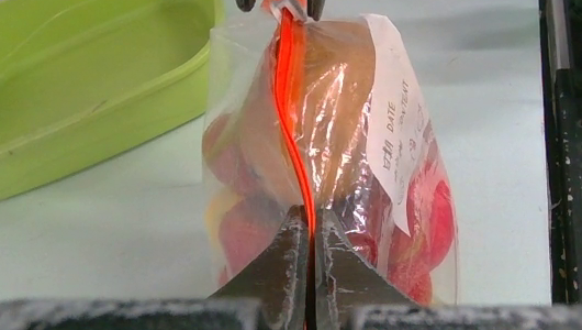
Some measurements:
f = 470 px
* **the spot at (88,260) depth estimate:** 17 inches
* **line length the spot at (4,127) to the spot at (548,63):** 24 inches
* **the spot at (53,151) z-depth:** 18 inches
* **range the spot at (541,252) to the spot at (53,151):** 17 inches
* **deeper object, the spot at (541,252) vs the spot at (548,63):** The spot at (548,63)
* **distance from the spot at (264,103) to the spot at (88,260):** 13 inches
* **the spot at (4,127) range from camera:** 23 inches
